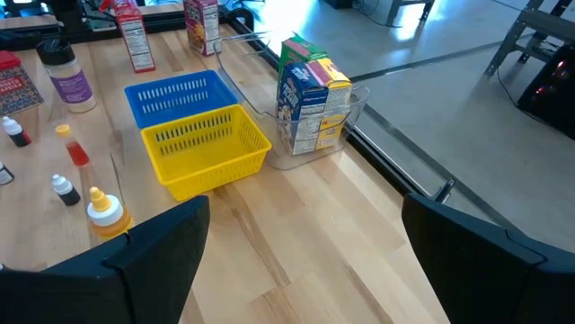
(1) If only the left half of the picture were kept, would the yellow-capped bottle at (110, 216) be cropped out?
A. yes
B. no
Solution: B
(2) To get the yellow-capped bottle at (110, 216) centred in the shot as soon as possible, should the camera turn right or left?
A. right
B. left
Solution: B
